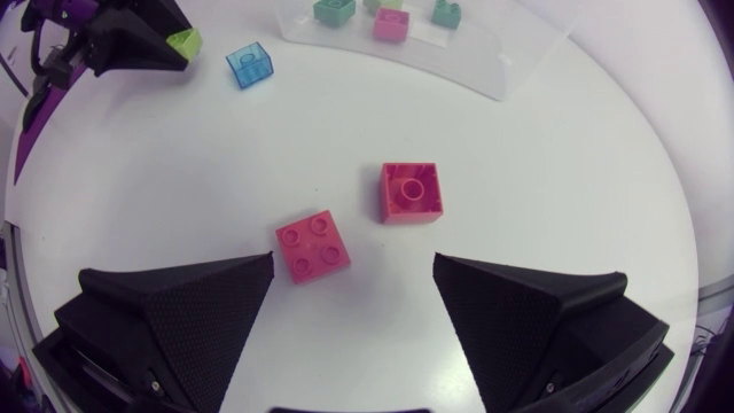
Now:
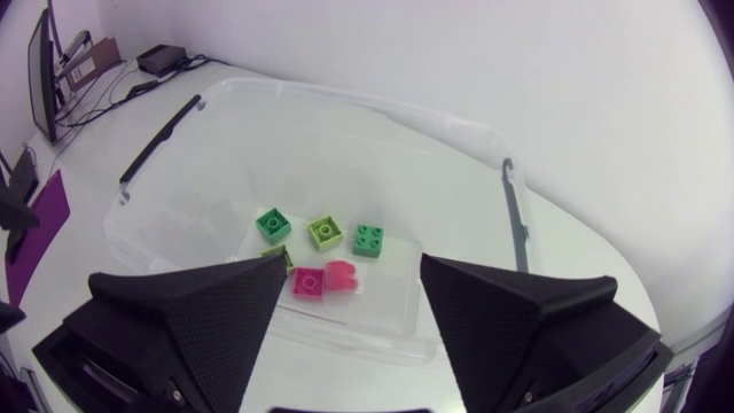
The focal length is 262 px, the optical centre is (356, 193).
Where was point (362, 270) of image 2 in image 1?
[442, 35]
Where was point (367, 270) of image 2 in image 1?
[447, 36]
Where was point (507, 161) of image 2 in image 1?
out of view
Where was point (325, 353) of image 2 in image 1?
[408, 86]
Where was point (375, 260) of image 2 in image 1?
[454, 32]
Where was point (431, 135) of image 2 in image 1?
out of view
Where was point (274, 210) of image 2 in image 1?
out of view
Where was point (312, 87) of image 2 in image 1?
out of view
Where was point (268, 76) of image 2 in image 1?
out of view
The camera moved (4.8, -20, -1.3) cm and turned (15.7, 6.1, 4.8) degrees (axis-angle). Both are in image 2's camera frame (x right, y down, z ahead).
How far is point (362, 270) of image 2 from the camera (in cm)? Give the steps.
Match in image 1: (442, 35)
Lens distortion: too large to triangulate
Estimated depth ≈ 29.8 cm
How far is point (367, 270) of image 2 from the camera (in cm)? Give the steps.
Match in image 1: (447, 36)
Lens distortion: too large to triangulate
Estimated depth ≈ 29.9 cm
